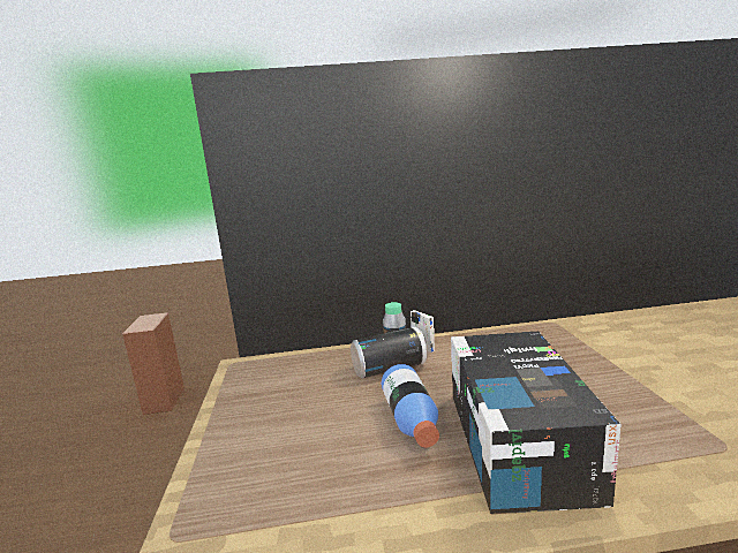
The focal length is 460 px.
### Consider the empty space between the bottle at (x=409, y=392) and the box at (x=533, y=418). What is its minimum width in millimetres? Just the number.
33

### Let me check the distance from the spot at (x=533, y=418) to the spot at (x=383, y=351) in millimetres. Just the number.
326

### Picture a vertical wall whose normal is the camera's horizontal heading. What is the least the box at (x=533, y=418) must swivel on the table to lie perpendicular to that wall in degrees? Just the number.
1

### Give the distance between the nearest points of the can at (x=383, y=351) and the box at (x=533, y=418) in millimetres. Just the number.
97

